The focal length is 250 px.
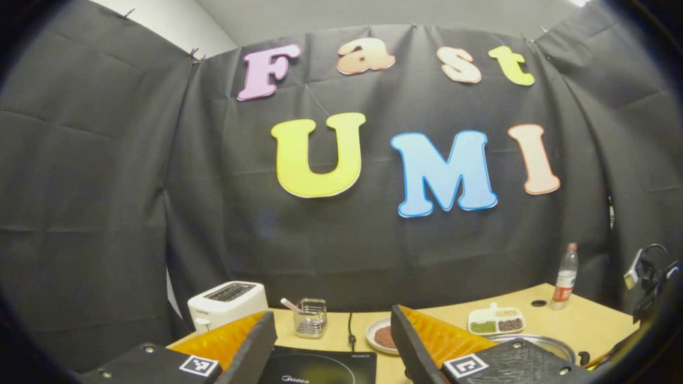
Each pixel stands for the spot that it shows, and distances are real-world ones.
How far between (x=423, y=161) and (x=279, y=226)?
1.948 feet

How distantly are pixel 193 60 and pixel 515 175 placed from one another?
72.95 inches

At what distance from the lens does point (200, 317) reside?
41.7 centimetres

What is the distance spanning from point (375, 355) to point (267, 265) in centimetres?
56.1

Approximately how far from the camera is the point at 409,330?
0.11 meters

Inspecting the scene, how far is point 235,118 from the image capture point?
37.15 inches

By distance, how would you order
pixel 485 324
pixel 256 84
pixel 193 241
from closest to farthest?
1. pixel 485 324
2. pixel 193 241
3. pixel 256 84

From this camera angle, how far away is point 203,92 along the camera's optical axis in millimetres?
995

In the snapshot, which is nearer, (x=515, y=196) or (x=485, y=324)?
(x=485, y=324)

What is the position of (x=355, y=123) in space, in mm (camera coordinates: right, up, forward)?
(55, 297, 879)

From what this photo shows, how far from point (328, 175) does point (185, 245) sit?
2.280 ft

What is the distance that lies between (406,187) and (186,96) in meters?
1.18

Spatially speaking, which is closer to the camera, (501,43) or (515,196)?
(515,196)

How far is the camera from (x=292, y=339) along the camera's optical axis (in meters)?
0.57

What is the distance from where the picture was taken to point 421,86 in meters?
0.89

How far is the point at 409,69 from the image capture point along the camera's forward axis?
0.91 meters

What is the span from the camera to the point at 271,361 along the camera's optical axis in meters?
0.38

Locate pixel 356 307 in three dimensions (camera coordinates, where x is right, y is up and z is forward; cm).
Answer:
(5.9, -48.6, 79.9)

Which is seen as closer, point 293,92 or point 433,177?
point 433,177

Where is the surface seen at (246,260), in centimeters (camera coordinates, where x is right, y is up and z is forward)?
(-36.8, -30.3, 84.6)

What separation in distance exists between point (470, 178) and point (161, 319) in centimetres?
138.7

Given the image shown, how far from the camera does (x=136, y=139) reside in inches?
28.20

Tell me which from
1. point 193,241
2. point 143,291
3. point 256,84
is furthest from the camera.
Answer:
point 256,84
